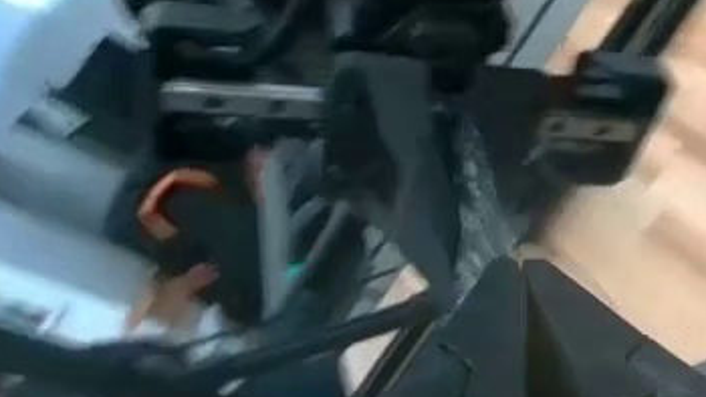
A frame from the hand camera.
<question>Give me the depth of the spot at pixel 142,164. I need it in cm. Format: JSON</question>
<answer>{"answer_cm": 220.4}</answer>
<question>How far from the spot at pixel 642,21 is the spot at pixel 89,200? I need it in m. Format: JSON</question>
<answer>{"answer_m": 5.117}</answer>
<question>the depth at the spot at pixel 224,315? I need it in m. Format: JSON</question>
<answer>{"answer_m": 2.250}</answer>
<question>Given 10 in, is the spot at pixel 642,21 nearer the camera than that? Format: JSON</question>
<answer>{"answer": false}</answer>
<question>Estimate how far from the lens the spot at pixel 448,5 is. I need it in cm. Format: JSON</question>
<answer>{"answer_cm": 22.5}</answer>
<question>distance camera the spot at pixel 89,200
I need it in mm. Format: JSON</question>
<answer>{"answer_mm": 5228}</answer>
